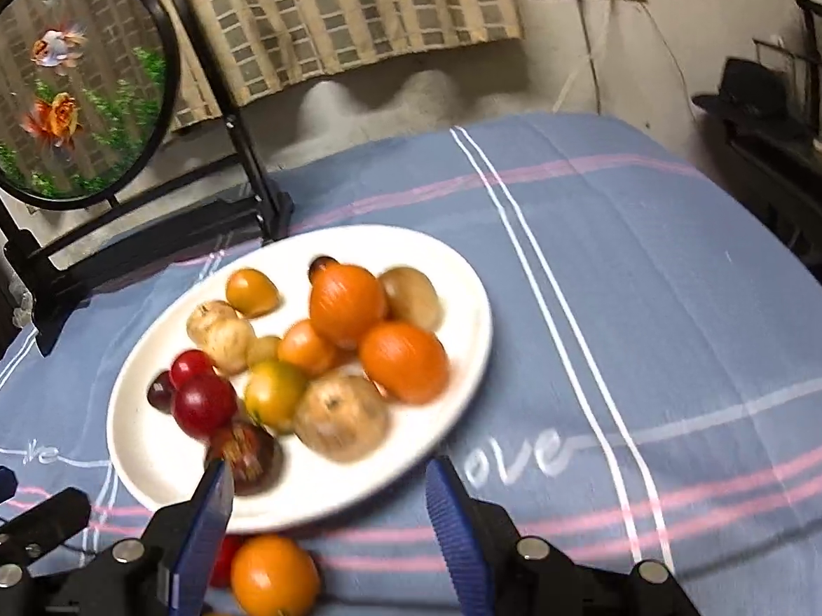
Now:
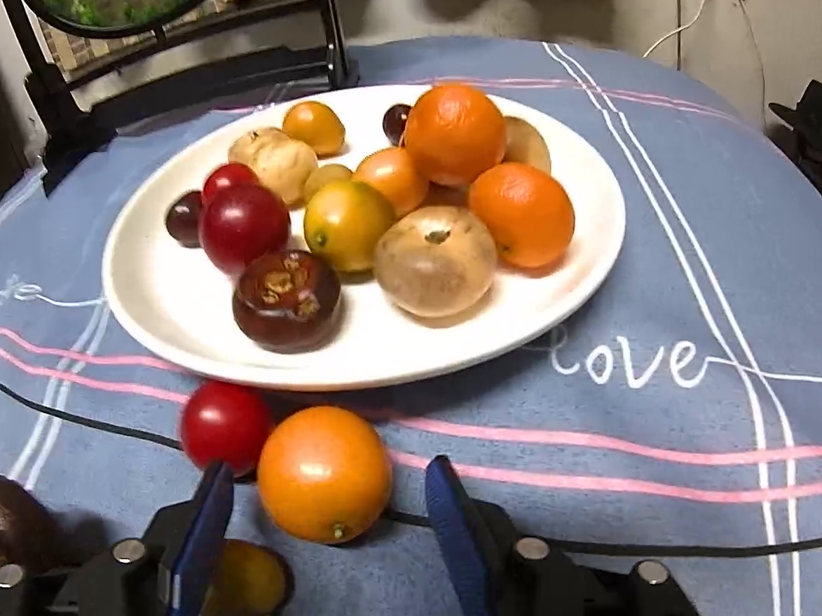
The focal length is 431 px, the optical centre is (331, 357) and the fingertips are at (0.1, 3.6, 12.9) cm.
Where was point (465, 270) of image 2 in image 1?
[354, 427]
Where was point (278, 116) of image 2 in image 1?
[222, 285]
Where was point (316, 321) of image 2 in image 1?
[261, 478]
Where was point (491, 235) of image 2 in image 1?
[377, 388]
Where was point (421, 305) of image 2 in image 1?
[330, 454]
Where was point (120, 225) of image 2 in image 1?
[114, 400]
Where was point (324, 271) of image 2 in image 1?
[262, 440]
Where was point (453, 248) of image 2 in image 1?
[344, 412]
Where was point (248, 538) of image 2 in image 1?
[225, 613]
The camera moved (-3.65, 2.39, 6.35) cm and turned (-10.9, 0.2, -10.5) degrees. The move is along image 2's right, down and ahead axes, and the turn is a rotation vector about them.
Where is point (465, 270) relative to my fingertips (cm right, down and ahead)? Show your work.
Match in image 1: (354, 427)
Lens distortion: small
Without the rotation = (354, 427) rotated by (10.9, -0.2, 10.5) degrees = (347, 348)
Disparity in x = 347 − 465 = -118 px
Pixels from centre = 347 − 331 = 16 px
Depth = (focal length × move right − pixels from centre × move ahead) / disparity = (431 × (-3.65) − 16 × 6.35) / (-118) = (-1573.15 − 101.6) / (-118) = -1674.75 / (-118) = 14.2 cm
Right of the camera ≈ 4.6 cm
Down from the camera ≈ -3.0 cm
From the fingertips = (right, down, depth) − fingertips = (4.6, -3.0, 14.2) − (0.1, 3.6, 12.9) = (4.5, -6.6, 1.3) cm
Between the fingers? no
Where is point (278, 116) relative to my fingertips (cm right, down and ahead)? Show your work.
Match in image 1: (222, 285)
Lens distortion: too large to triangulate
Depth ≈ 26.7 cm
Right of the camera ≈ -3.7 cm
Down from the camera ≈ -16.9 cm
From the fingertips = (right, down, depth) − fingertips = (-3.7, -16.9, 26.7) − (0.1, 3.6, 12.9) = (-3.8, -20.5, 13.8) cm
Between the fingers? no
